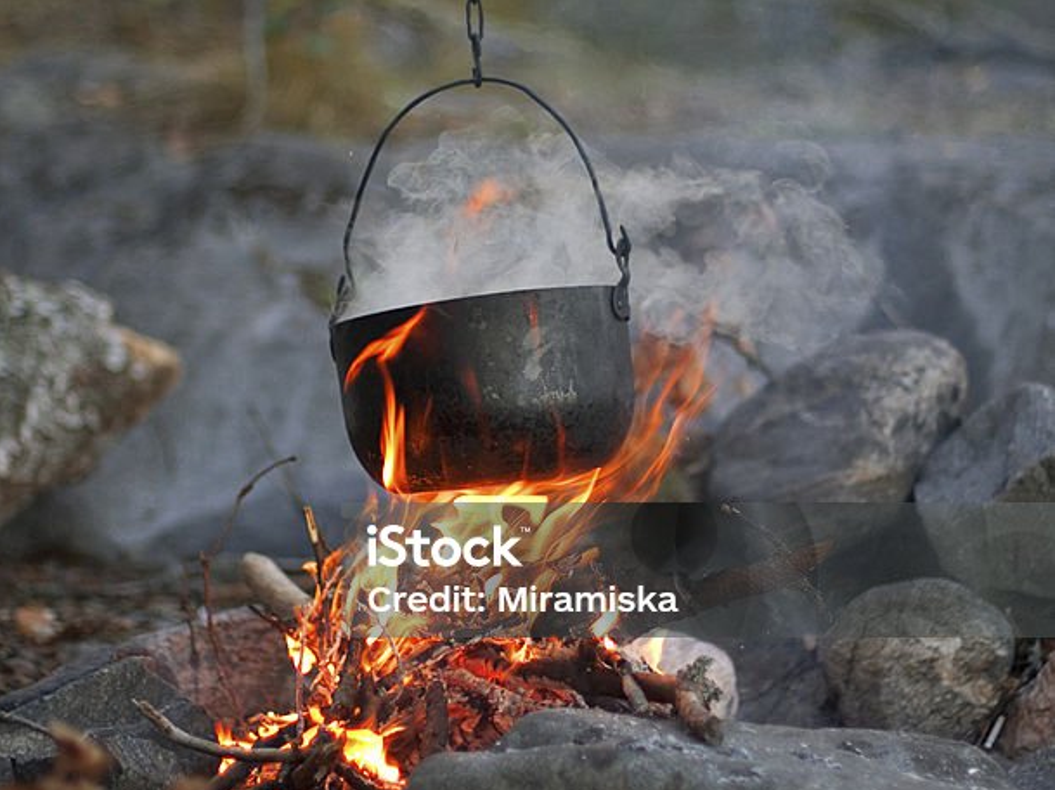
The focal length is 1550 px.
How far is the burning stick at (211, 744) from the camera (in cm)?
276.8
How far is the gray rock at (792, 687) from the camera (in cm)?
355.9
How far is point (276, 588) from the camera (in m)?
3.561
